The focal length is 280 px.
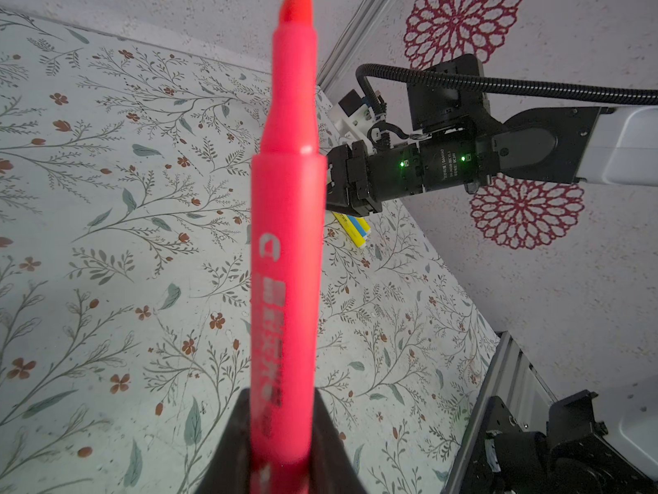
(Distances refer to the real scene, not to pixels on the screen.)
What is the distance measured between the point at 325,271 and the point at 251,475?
340mm

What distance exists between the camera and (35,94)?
246mm

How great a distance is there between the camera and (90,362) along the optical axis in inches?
7.25

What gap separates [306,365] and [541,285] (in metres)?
0.711

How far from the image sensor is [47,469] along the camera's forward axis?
14.7cm

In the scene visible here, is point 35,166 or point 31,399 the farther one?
point 35,166

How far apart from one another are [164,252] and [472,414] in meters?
0.491

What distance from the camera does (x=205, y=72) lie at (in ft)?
1.507

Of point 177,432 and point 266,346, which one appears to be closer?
point 266,346

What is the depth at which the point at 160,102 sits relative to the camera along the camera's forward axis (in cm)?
35.6

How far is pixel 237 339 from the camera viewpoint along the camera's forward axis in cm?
27.1

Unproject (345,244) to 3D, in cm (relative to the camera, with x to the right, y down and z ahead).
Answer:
(2.2, -0.4, 46.8)

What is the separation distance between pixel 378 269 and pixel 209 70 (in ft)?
1.472

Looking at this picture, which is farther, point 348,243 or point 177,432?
point 348,243

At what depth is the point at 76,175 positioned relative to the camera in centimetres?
23.7

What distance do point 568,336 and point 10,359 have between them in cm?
82.8

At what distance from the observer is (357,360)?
0.363 m

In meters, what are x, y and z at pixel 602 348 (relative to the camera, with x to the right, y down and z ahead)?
(0.490, 0.172, 0.605)

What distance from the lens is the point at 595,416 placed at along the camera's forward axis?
35.6 centimetres

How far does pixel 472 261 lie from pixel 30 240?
757 mm

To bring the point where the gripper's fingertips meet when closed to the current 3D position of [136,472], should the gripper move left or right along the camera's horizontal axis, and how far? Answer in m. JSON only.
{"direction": "left", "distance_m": 0.118}

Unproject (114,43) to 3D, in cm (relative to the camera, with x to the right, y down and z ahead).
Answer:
(-31.2, -27.9, 35.3)

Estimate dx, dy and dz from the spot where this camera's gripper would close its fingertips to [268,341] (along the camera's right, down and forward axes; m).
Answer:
(0.005, -0.032, -0.036)

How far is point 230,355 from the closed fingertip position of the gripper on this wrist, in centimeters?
19.0

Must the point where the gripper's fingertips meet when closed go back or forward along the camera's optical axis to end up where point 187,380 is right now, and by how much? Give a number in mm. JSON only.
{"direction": "forward", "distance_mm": 131}

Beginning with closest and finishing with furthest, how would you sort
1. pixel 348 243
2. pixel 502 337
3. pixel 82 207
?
pixel 82 207, pixel 348 243, pixel 502 337

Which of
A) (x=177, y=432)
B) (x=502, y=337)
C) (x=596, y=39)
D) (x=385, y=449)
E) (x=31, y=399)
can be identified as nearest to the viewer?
(x=31, y=399)
